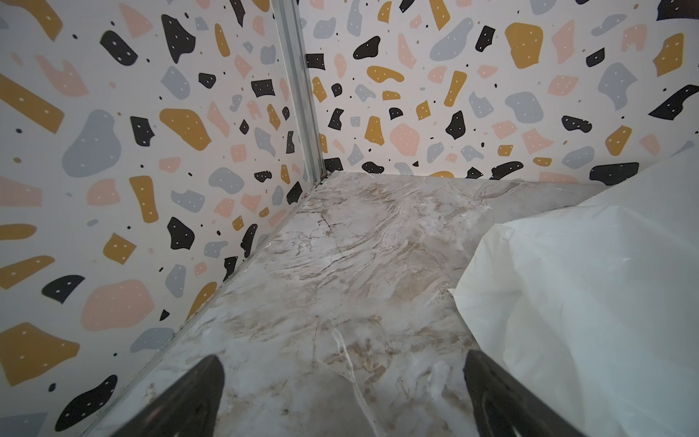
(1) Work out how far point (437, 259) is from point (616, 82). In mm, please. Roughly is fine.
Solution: Estimated: 352 mm.
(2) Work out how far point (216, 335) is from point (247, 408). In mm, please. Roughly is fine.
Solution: Estimated: 85 mm.
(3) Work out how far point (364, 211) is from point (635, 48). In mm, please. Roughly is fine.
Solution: Estimated: 404 mm.
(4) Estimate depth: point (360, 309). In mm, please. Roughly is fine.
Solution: 254 mm, roughly.
